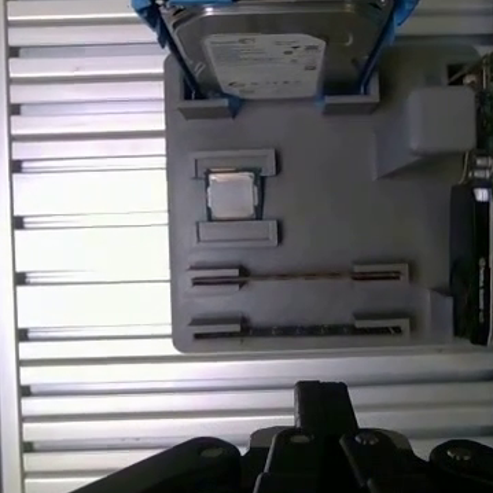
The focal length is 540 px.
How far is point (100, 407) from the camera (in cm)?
37.8
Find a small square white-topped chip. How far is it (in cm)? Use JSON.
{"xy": [231, 192], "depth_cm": 36.1}
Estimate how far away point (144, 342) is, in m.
0.378
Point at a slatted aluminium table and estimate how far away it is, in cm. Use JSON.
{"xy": [78, 212], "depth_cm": 37.6}
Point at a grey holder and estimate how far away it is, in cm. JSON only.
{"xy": [338, 190], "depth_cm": 37.0}
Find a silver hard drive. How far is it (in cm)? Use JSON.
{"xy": [262, 48], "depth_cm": 26.7}
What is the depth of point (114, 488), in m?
0.093
